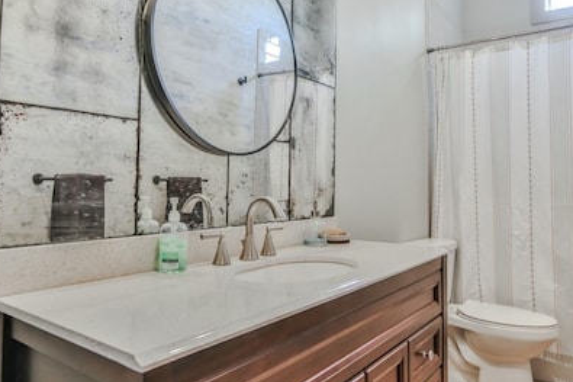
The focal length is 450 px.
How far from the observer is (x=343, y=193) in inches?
76.3

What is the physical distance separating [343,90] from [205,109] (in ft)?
2.68

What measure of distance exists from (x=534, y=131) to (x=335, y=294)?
1891 millimetres

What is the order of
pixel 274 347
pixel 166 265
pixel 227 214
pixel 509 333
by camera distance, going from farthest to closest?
pixel 509 333, pixel 227 214, pixel 166 265, pixel 274 347

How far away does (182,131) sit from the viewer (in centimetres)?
126

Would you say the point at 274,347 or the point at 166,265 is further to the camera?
the point at 166,265

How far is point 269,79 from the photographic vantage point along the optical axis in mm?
1547

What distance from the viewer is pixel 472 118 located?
2.49m

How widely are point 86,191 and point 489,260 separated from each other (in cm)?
216

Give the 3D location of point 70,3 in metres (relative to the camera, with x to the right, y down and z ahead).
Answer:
(-0.49, -0.43, 1.01)

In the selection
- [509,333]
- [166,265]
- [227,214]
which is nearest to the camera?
[166,265]

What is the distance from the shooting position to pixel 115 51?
1.10 m

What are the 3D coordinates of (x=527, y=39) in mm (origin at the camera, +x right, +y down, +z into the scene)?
(1324, -831, 2346)

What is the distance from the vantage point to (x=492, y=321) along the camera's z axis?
2126 millimetres

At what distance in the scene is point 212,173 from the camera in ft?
4.45

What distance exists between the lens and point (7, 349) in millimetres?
910

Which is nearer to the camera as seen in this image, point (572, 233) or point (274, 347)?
point (274, 347)

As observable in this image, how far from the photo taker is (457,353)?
7.82 feet

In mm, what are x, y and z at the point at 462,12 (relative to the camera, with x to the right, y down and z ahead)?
(1350, -1374, 3291)

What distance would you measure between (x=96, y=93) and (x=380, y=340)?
37.2 inches

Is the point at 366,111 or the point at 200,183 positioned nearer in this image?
the point at 200,183

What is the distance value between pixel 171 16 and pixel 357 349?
995 mm

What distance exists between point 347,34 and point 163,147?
3.66 ft
